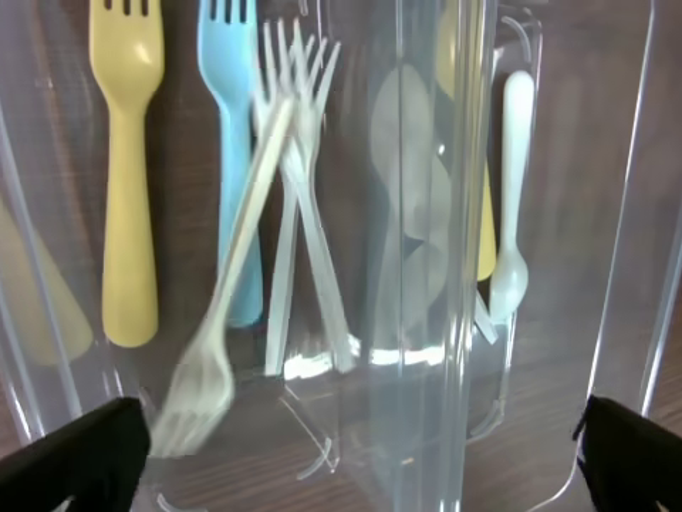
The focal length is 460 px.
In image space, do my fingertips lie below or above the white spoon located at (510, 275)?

Below

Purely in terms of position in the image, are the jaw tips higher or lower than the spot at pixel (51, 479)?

Higher

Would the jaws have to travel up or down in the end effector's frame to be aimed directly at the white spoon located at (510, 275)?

Down

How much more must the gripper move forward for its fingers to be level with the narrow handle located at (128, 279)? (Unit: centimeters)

Approx. 10.2 cm

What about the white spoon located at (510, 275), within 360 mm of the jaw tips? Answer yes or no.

Yes

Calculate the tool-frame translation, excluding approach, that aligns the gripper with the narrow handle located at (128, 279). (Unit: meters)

Left 0.102 m, down 0.023 m

